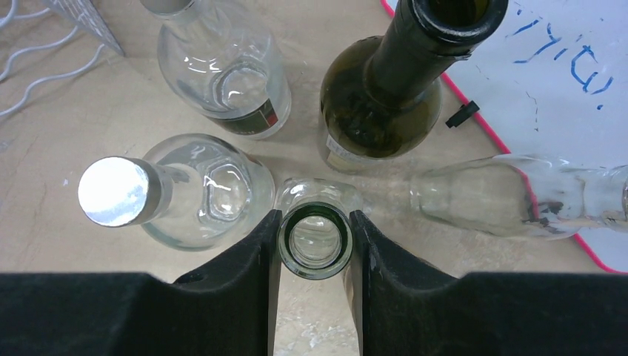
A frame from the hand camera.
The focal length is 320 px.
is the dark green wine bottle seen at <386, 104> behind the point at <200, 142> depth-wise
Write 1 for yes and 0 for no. 0
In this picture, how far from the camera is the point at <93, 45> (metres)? ~0.380 metres.
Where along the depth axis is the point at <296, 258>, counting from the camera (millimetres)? ~129 millimetres.
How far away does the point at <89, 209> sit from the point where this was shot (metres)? ~0.145 metres.
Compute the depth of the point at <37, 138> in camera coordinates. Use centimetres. ~37.7 centimetres.
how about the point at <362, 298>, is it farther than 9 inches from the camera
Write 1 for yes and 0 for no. 0
